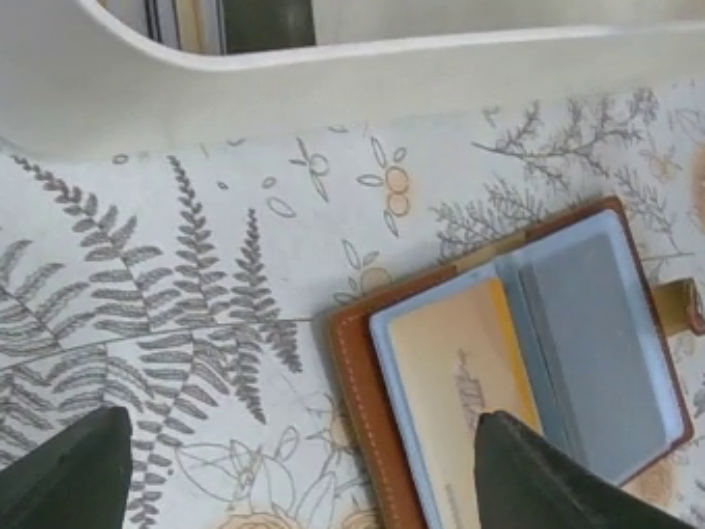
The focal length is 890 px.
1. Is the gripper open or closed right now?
It is open.
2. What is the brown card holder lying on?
The brown card holder is lying on a white surface patterned with ferns and flowers.
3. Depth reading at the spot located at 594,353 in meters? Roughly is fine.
About 0.32 metres.
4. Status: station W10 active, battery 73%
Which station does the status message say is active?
The active station is W10.
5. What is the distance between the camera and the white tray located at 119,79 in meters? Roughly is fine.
About 0.17 metres.
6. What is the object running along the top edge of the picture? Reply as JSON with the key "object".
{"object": "white tray"}
